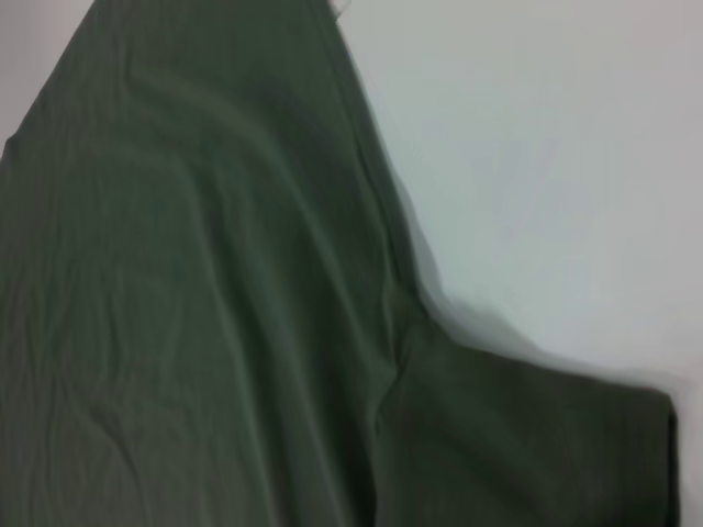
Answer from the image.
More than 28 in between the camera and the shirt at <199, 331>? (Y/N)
N

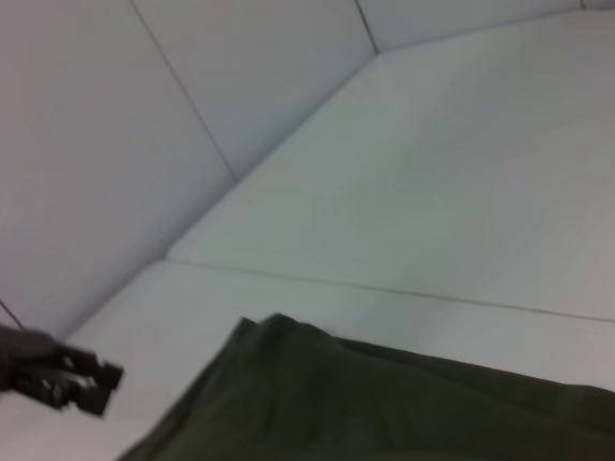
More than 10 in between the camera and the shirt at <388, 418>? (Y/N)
Y

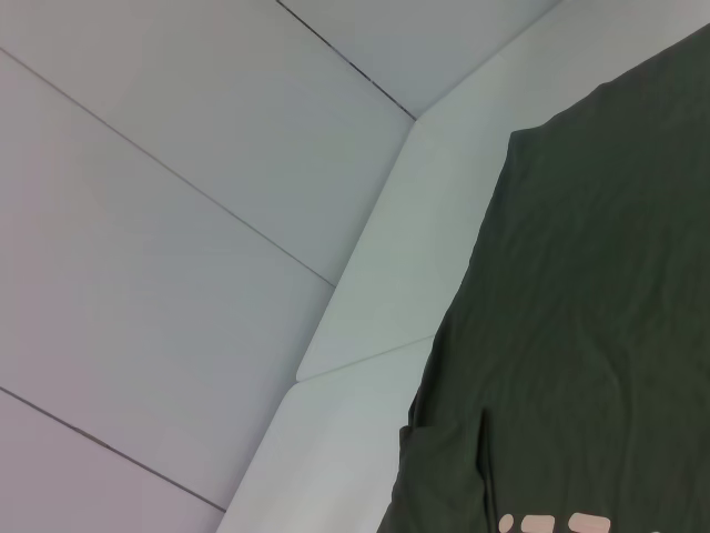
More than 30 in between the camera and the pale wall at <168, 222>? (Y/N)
Y

